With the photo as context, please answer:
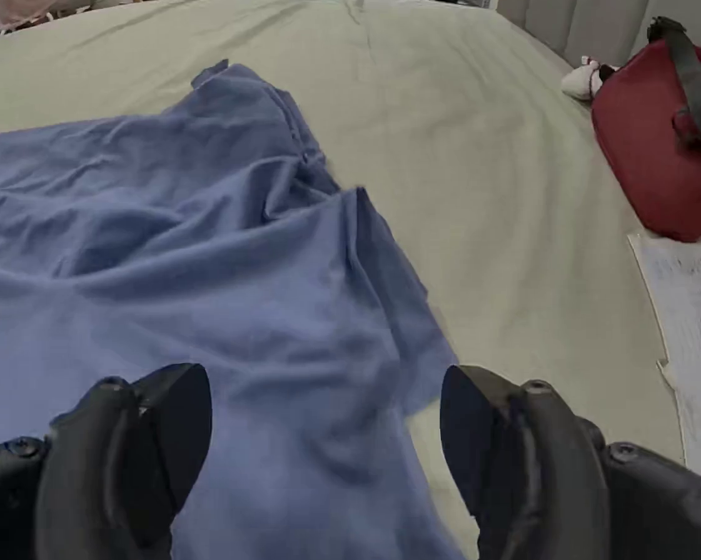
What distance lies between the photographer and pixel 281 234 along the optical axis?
7.39 inches

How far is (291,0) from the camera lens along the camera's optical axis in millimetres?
553

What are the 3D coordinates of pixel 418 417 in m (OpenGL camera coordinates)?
(0.033, -0.067, -0.166)

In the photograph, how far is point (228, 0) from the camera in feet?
1.82

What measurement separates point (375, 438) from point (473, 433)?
7.4cm

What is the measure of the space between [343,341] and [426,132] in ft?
0.72

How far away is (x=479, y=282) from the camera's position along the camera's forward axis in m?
0.21

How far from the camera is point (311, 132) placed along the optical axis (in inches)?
10.99

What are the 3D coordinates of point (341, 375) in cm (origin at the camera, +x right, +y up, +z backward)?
(-0.4, -4.4, -16.2)

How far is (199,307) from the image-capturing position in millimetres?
172

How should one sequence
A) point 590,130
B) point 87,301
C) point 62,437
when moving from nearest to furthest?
1. point 62,437
2. point 87,301
3. point 590,130

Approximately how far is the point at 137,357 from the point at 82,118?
291 millimetres

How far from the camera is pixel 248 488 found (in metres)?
0.14

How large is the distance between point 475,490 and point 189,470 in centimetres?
7.9

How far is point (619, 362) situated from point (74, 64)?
71.8 cm

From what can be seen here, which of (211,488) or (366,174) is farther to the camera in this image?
(366,174)

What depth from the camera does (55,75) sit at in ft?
1.10

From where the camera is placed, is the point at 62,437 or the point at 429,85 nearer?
the point at 62,437

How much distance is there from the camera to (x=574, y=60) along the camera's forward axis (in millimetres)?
459

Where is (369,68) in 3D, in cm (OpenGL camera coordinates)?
(2.6, 24.8, -37.0)

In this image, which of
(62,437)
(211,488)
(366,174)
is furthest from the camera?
(366,174)

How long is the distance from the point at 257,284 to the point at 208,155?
11.0cm
